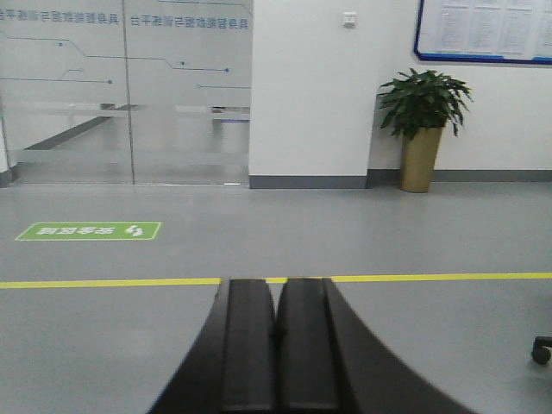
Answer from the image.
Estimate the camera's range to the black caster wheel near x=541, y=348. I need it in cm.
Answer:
Around 151.4 cm.
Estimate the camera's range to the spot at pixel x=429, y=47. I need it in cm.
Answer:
Around 335.7 cm.
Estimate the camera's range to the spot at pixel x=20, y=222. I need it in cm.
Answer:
Around 253.9 cm.
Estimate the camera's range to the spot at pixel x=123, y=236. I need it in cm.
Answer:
Around 239.0 cm.
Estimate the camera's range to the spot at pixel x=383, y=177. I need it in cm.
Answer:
Around 356.2 cm.
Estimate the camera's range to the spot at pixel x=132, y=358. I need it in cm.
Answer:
Around 145.0 cm.
